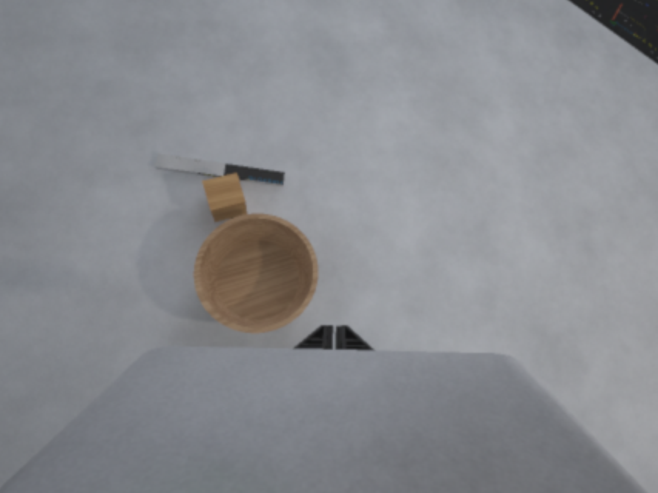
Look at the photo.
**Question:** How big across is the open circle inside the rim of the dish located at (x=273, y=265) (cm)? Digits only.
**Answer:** 6.9

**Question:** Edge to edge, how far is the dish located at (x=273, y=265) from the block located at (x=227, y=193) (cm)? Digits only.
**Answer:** 1.2

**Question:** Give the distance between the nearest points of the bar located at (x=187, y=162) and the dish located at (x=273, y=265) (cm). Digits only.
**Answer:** 4.0

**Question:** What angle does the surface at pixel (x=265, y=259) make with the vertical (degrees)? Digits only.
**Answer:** 90

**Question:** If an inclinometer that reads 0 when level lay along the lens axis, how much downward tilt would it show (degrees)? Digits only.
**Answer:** 72

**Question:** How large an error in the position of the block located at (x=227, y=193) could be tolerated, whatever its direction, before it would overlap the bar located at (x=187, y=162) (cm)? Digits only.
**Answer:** 0.5

